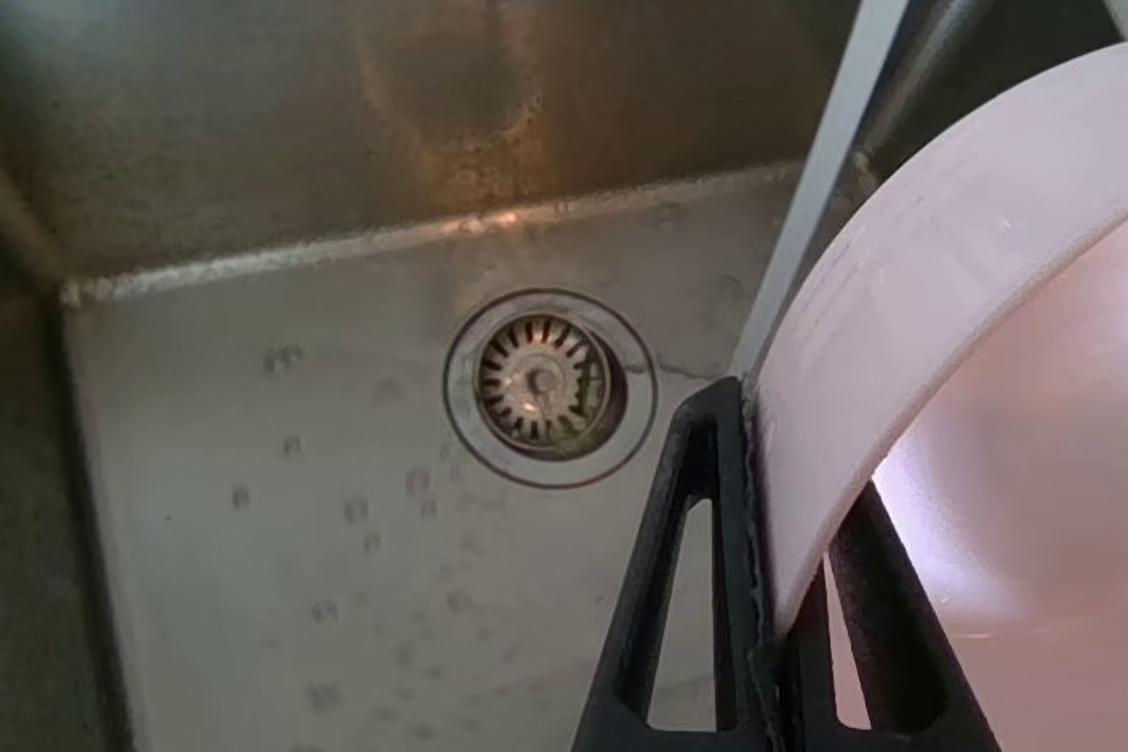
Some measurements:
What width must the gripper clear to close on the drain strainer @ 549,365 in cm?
11.6
